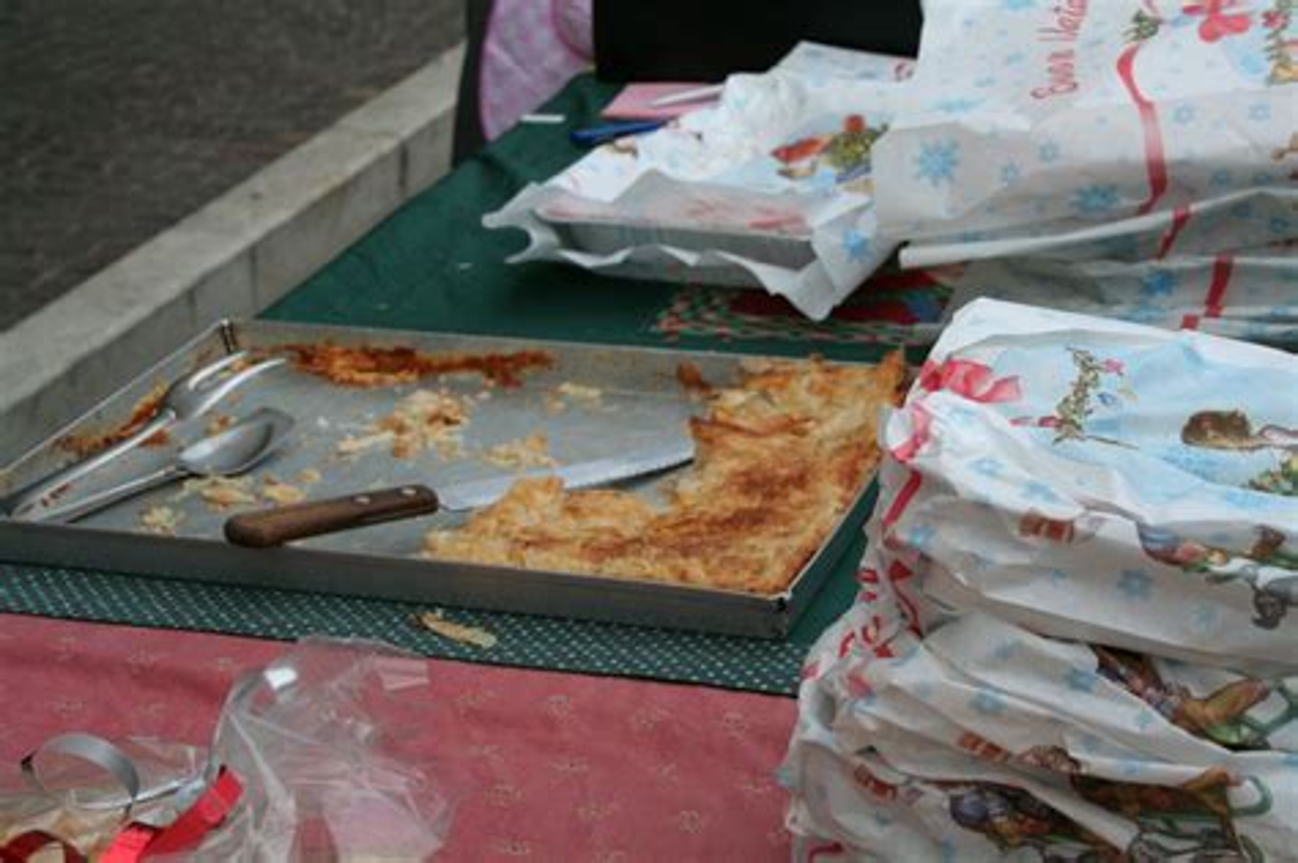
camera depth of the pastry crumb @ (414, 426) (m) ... 2.19
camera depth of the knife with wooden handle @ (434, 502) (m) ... 2.01
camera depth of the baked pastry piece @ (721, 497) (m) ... 2.06
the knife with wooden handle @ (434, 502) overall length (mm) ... 278
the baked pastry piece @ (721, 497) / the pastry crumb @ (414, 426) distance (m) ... 0.24
